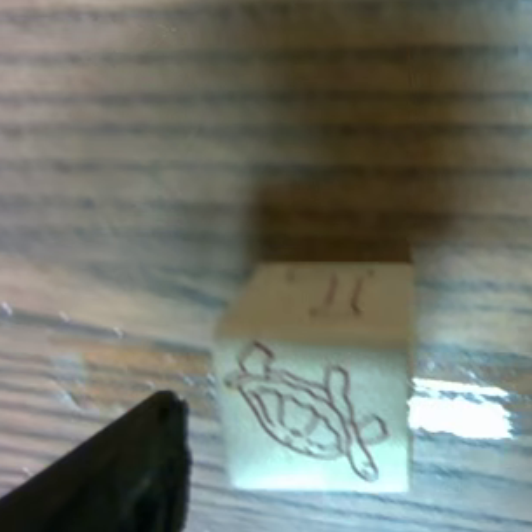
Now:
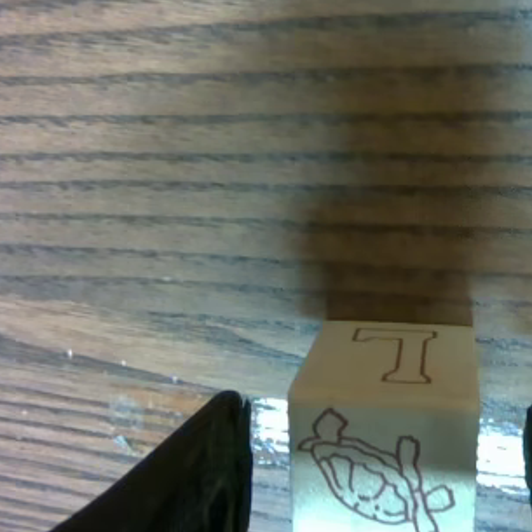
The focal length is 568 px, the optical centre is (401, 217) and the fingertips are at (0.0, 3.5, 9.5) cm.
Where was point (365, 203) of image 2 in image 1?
[306, 144]
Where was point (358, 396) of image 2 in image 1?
[285, 330]
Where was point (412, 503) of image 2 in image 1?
[345, 435]
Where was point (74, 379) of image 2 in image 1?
[12, 335]
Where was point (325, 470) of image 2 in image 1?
[254, 405]
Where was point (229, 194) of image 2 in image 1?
[165, 137]
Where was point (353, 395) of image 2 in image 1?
[280, 329]
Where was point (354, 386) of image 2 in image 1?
[282, 321]
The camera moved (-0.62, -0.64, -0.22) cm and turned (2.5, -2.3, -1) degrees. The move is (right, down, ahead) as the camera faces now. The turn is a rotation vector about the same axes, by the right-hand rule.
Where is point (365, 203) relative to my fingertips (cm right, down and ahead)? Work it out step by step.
Match in image 1: (306, 144)
Lens distortion: small
Corrected for the turn = (306, 144) rotated by (-2.5, 2.3, 1) degrees = (331, 168)
Shift in y = 168 − 203 = -35 px
Pixels from centre = 168 − 217 = -49 px
Depth = (focal length × move down − pixels from centre × move ahead) / shift = (568 × (-0.64) − (-49) × (-0.22)) / (-35) = (-363.52 − 10.78) / (-35) = -374.3 / (-35) = 10.7 cm
Right of the camera = (x − centre x) × depth / focal length = (365 − 401) × 10.7 / 568 = -0.7 cm
Down from the camera = (y − centre y) × depth / focal length = (203 − 217) × 10.7 / 568 = -0.3 cm
Offset = (right, down, depth) − fingertips = (-0.7, -0.3, 10.7) − (0.0, 3.5, 9.5) = (-0.7, -3.8, 1.2) cm
Between the fingers? no
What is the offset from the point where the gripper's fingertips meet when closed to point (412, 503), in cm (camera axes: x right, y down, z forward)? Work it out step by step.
Match in image 1: (345, 435)
Lens distortion: small
Corrected for the turn = (345, 435) rotated by (-2.5, 2.3, 1) degrees = (363, 462)
Shift in x = 363 − 412 = -49 px
Pixels from centre = 363 − 401 = -38 px
Depth = (focal length × move right − pixels from centre × move ahead) / shift = (568 × (-0.62) − (-38) × (-0.22)) / (-49) = (-352.16 − 8.36) / (-49) = -360.52 / (-49) = 7.4 cm
Right of the camera = (x − centre x) × depth / focal length = (412 − 401) × 7.4 / 568 = 0.1 cm
Down from the camera = (y − centre y) × depth / focal length = (503 − 217) × 7.4 / 568 = 3.7 cm
Offset = (right, down, depth) − fingertips = (0.1, 3.7, 7.4) − (0.0, 3.5, 9.5) = (0.1, 0.2, -2.1) cm
Between the fingers? yes
